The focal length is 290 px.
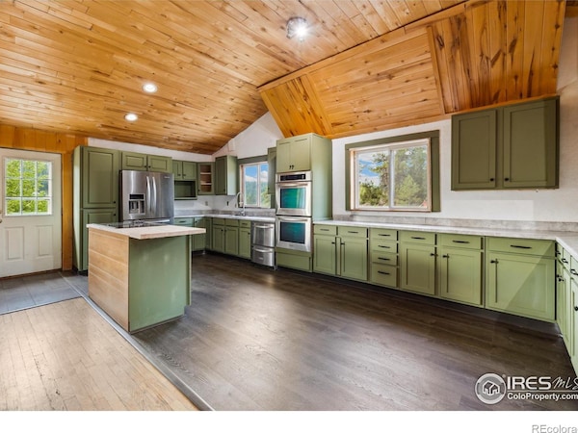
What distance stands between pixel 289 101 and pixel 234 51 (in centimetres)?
118

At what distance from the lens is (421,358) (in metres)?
2.27

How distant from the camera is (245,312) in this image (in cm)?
320

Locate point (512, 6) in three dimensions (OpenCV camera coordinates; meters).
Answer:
(2.03, -1.91, 2.68)

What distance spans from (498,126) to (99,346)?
4.51 meters

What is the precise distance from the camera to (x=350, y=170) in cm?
480

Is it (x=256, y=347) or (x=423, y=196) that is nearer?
(x=256, y=347)

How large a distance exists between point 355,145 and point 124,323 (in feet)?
12.9

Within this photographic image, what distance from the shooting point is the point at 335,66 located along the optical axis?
389cm

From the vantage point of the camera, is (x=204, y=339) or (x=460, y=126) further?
(x=460, y=126)

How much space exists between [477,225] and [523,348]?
1.57 m

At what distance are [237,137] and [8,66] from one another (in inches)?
151

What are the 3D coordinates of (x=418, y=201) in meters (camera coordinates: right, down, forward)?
(1.83, -0.21, 4.17)

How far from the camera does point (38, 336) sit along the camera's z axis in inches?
102

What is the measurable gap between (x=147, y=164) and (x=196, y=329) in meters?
4.00

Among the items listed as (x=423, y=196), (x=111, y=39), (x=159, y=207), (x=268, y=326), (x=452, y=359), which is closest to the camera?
(x=452, y=359)

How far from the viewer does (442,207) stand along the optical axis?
3894 mm

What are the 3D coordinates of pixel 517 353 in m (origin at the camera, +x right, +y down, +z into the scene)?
(1.84, 1.11, 2.38)

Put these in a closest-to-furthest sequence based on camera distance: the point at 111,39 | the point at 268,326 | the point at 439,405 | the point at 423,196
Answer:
the point at 439,405 < the point at 268,326 < the point at 111,39 < the point at 423,196

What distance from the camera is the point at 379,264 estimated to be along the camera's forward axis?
388 centimetres

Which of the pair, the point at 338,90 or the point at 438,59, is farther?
the point at 338,90

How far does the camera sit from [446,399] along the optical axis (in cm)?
180

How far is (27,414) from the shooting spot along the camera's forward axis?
165 centimetres
